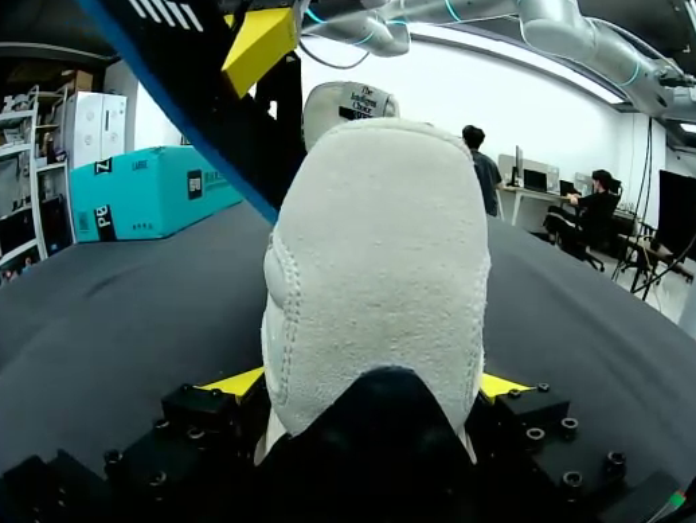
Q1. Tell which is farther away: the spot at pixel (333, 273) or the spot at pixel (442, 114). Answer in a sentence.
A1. The spot at pixel (442, 114) is deeper.

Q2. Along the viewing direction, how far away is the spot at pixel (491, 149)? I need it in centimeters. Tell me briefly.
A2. About 295.7 centimetres from the camera.

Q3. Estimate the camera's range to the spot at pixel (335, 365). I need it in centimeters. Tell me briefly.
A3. Close to 7.3 centimetres.

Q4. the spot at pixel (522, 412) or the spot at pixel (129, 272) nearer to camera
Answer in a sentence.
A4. The spot at pixel (522, 412) is closest.

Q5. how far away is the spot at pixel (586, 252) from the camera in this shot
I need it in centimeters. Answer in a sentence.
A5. It's roughly 247.1 centimetres from the lens.

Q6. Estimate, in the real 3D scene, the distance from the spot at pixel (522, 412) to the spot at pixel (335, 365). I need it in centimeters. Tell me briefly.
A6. Best guess: 5.4 centimetres.

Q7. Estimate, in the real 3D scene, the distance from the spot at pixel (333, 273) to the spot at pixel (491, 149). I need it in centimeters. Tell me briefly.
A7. Roughly 363.1 centimetres.

